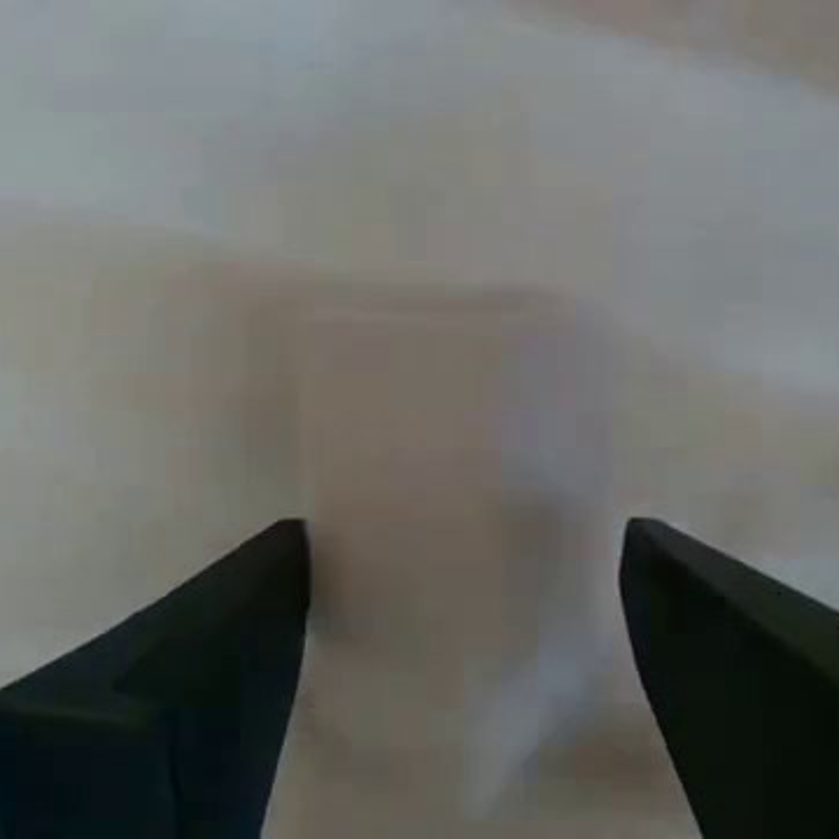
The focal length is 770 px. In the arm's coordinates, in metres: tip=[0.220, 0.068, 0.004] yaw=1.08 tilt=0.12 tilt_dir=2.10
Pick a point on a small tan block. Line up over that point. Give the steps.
Small tan block: pixel (425, 432)
Spot straight below the gripper: (459, 512)
Error right in the image: about -0.006 m
Error up in the image: about 0.014 m
Image right, in the arm's axes = (cos(yaw), sin(yaw)) = (cos(1.08), sin(1.08)) = (0.471, 0.882)
Image up, in the arm's axes = (-sin(yaw), cos(yaw)) = (-0.882, 0.471)
Move = error right * image right + error up * image up = -0.006 * (0.471, 0.882) + 0.014 * (-0.882, 0.471) = (-0.015, 0.001) m
Target = tip + move = (0.220, 0.068) + (-0.015, 0.001) = (0.205, 0.069) m
Distance to move = sqrt((-0.015)^2 + 0.001^2) = 0.015 m
Lined up to begin with (within 0.02 m)? 0.015 < 0.02, so yes
